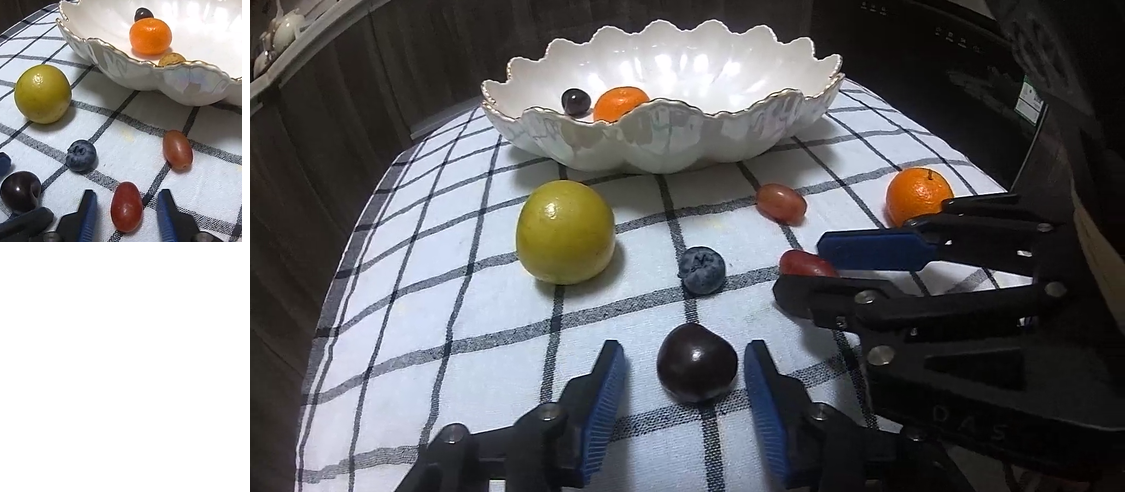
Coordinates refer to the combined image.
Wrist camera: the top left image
What's the spatial distance between the yellow-green citrus located at (43, 93) and the red grape located at (126, 211)? Use meters. No need to be exact.
About 0.10 metres.
Would a 0.01 metres slot accommodate the blueberry located at (81, 155) widthwise?
no
How wide is the red grape located at (126, 211) where the fingers would close on it? Use meters. No need to be exact.
That'd be about 0.02 metres.
